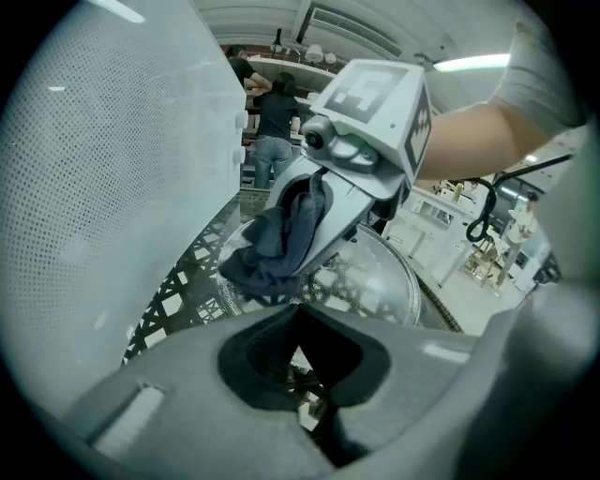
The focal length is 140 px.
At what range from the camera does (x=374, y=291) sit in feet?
0.531

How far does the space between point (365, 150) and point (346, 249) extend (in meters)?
0.153

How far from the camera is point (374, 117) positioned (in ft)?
0.279

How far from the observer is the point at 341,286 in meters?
0.165

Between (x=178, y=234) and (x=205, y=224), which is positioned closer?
(x=178, y=234)

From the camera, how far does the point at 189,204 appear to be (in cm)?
13.9

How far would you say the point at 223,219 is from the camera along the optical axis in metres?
0.265

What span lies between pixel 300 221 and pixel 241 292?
95 mm

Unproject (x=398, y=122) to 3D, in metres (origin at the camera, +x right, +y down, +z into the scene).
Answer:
(0.074, -0.086, 0.073)

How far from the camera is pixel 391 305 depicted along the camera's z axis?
14.4 centimetres

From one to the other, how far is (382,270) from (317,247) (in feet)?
0.429

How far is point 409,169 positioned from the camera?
98 millimetres

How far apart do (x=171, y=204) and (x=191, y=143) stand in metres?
0.071

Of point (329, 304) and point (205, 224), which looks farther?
point (205, 224)

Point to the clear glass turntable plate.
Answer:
[380, 282]

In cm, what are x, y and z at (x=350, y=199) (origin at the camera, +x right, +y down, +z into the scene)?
(4.6, -3.5, 11.9)

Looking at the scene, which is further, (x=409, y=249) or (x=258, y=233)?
(x=409, y=249)

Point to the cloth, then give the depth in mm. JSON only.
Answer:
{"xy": [273, 247], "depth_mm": 124}

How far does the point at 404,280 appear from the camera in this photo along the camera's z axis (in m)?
0.161
